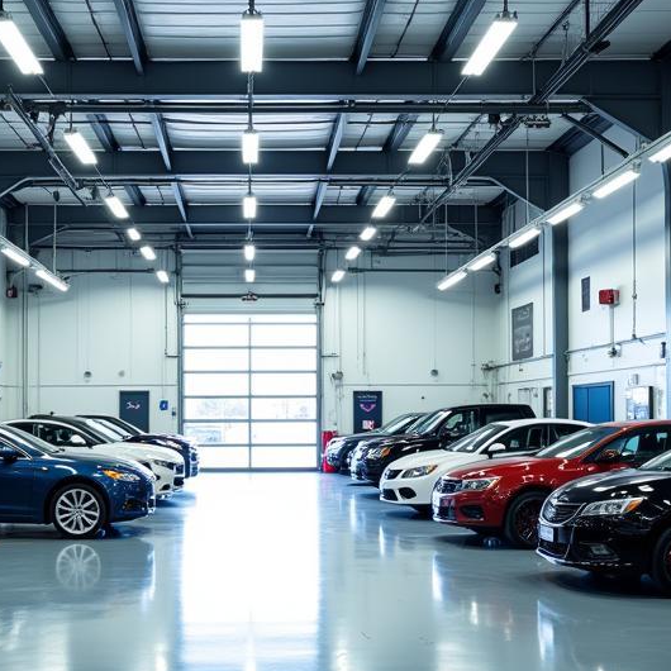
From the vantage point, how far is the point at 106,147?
20262 mm

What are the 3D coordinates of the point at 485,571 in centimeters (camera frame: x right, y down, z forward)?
(137, 217, 879)

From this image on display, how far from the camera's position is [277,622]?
6.46m

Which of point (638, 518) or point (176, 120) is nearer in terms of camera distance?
point (638, 518)

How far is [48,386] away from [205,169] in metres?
10.2

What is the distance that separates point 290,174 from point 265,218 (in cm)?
537

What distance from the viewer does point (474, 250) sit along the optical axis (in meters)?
28.4

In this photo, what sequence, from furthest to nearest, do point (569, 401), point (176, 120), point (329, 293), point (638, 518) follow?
point (329, 293)
point (569, 401)
point (176, 120)
point (638, 518)

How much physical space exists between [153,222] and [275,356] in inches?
233

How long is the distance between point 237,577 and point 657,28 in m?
11.3

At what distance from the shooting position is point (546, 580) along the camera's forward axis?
8.32m

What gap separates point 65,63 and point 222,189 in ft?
29.9

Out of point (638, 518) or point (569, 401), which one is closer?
point (638, 518)

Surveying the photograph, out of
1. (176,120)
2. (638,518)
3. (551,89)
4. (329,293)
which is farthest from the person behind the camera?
(329,293)

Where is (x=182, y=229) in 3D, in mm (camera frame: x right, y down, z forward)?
(-4361, -2986, 27441)

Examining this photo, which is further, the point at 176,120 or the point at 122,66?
the point at 176,120

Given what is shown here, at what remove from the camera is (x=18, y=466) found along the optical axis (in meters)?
10.6

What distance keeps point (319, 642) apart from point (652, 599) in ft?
9.88

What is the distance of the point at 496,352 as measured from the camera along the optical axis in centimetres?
2828

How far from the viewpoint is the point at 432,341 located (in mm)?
28390

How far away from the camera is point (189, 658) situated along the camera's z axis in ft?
17.6

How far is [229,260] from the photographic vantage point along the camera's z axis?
2821 cm

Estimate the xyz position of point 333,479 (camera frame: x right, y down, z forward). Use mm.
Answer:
(-57, 3582, 23763)
